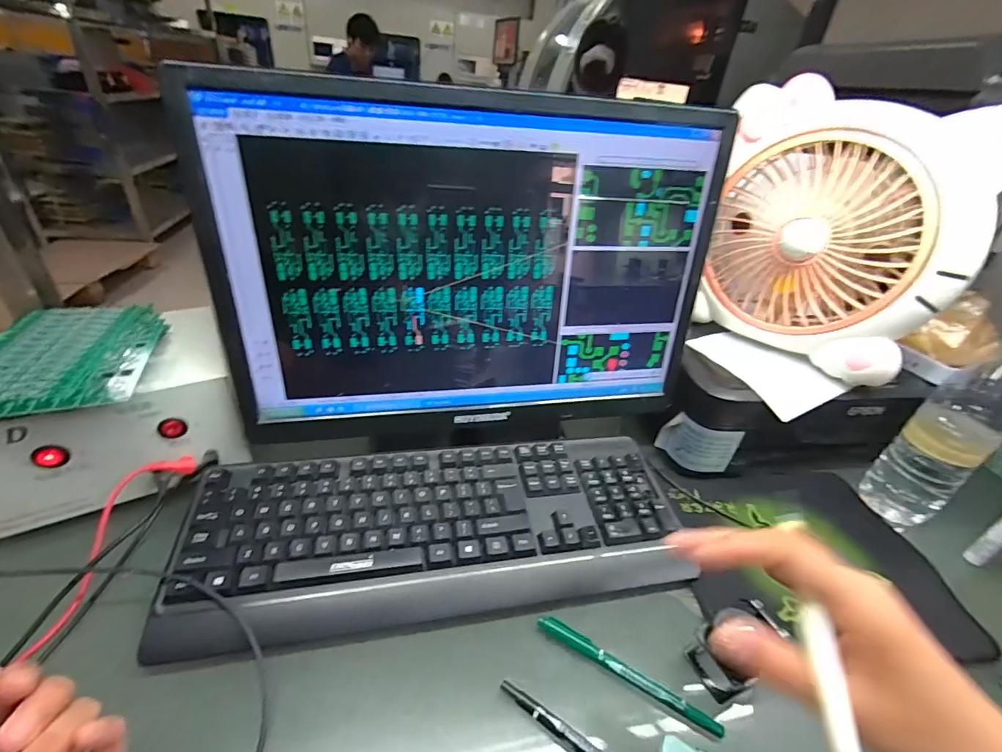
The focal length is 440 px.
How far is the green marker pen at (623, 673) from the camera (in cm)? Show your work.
Edge pixels: (539, 618), (724, 732)
Actual size across the view: about 16.1 cm
Size in pixels = sqrt((724 - 539)^2 + (732 - 618)^2) = 217 px
Distance = focal length * actual size / size in pixels = 440 * 16.1 / 217 = 32.6 cm
